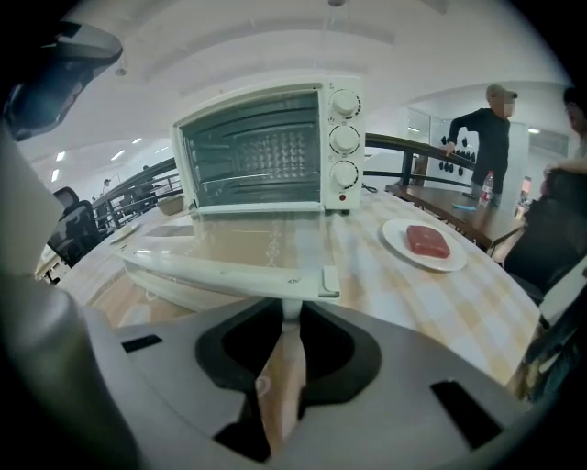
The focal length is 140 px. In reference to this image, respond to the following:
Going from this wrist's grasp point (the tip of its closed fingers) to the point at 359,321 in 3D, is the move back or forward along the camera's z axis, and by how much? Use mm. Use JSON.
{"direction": "back", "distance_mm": 40}

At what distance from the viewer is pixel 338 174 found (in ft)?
0.767

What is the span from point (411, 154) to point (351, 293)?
106.3cm

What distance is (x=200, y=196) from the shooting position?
321mm

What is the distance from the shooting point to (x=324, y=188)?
25.8cm

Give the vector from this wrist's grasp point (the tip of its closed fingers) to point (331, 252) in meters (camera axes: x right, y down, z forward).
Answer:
(0.058, -0.024, 0.082)

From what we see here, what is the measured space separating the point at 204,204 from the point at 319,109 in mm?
351

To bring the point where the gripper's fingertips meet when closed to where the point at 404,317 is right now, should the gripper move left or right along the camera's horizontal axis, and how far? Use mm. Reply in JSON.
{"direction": "right", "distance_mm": 109}

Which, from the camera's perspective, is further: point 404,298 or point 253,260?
point 253,260

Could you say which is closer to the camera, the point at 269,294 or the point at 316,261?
the point at 269,294

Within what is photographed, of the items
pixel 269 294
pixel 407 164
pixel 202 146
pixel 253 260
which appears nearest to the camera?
pixel 269 294

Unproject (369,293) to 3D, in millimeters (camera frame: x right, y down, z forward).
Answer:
(77, 63, 127)

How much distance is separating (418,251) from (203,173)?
497mm

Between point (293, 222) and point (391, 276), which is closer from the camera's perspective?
point (391, 276)

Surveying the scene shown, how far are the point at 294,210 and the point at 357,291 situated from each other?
0.204m

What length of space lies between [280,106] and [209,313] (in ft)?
1.128

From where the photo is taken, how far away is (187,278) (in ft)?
0.359

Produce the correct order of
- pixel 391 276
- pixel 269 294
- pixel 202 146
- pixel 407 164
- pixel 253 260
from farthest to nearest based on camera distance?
pixel 407 164 → pixel 202 146 → pixel 253 260 → pixel 391 276 → pixel 269 294

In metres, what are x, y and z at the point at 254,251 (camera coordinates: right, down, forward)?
(-0.061, 0.028, 0.201)

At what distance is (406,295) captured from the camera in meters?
0.115

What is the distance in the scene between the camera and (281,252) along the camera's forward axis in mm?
195

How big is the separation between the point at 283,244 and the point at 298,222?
7.8 centimetres

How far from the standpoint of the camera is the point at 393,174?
762 mm

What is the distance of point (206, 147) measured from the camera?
0.315 meters

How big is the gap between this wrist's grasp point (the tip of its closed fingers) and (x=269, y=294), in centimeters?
1.7

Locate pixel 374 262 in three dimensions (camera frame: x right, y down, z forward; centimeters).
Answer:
(10.4, 4.0, 16.4)

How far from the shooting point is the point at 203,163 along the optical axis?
1.034 ft
